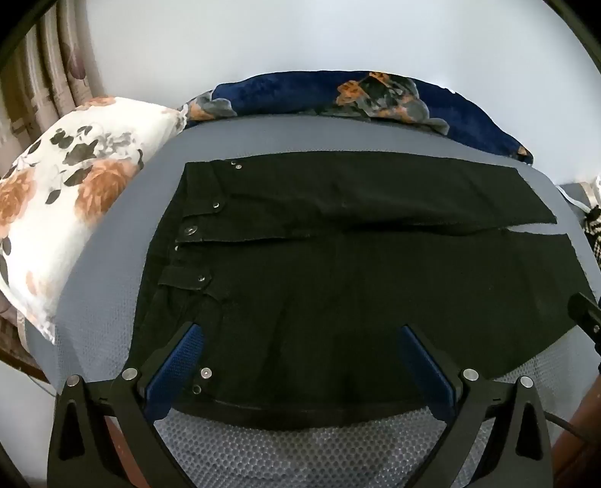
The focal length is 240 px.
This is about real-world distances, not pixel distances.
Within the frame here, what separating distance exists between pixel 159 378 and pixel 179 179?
391 mm

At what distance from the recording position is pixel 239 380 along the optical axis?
0.562 ft

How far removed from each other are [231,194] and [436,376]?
12.51 inches

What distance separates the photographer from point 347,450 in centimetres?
13.1

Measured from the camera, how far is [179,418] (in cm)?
14.4

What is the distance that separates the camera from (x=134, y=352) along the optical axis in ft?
0.566

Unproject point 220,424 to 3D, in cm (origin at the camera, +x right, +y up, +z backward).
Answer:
(-6.7, -15.0, -14.6)

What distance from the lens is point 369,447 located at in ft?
0.428

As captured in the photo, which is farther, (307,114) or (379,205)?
(307,114)

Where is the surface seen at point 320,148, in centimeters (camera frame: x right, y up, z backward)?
(3.6, 17.7, -40.9)

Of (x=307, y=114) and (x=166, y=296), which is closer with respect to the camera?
(x=166, y=296)

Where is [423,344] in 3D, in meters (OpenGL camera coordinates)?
(0.049, -0.040, -0.079)

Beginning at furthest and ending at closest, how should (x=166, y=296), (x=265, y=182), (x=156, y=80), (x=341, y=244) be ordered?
(x=156, y=80), (x=265, y=182), (x=341, y=244), (x=166, y=296)

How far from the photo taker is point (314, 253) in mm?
256

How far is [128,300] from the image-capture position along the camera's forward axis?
0.229 m

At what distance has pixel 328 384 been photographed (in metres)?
0.171

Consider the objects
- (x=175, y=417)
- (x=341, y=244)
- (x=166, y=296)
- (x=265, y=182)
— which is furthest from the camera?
(x=265, y=182)

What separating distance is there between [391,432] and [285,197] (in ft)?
0.934

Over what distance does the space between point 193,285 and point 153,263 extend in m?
0.075

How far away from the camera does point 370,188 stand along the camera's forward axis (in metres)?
0.325

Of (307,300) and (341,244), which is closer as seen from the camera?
(307,300)

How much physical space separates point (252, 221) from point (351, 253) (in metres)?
0.122

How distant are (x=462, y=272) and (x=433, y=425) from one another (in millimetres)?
178
